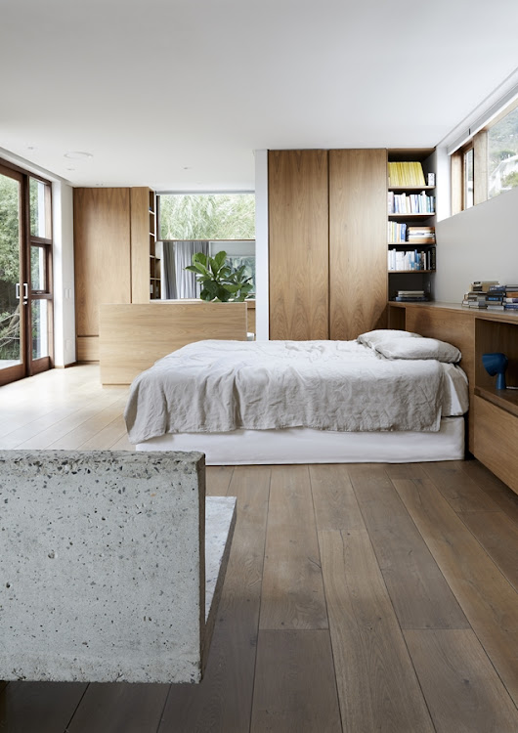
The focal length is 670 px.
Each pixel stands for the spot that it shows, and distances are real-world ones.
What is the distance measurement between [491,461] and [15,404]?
3.98 metres

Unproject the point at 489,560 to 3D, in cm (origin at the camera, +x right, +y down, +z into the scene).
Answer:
(77, 65, 224)

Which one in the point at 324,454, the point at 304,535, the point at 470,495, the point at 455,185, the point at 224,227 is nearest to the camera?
the point at 304,535

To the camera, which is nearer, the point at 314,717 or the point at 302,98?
the point at 314,717

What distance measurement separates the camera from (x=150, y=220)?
29.5ft

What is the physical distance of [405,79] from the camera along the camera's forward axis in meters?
4.52

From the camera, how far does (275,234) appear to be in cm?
653

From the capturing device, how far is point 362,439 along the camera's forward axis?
3.53 m

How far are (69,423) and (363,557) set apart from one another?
9.59 feet

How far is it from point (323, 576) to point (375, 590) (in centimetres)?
19

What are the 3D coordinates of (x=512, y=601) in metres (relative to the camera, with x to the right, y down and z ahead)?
(0.73, 0.68, 1.93)

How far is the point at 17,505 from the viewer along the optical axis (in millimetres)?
1062

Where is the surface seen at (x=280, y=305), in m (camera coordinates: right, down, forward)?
(0.22, -0.60, 6.60)

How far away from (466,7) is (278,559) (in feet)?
9.54

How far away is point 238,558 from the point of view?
2275 millimetres

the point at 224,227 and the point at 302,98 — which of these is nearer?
the point at 302,98

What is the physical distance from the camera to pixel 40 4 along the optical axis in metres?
3.33

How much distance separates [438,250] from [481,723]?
5559 millimetres

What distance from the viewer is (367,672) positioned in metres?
1.57

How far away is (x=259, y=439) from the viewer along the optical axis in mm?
3520

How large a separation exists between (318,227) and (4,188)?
10.7 ft

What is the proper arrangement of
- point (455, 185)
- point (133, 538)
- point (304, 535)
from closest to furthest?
1. point (133, 538)
2. point (304, 535)
3. point (455, 185)

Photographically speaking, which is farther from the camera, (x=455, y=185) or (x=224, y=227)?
(x=224, y=227)
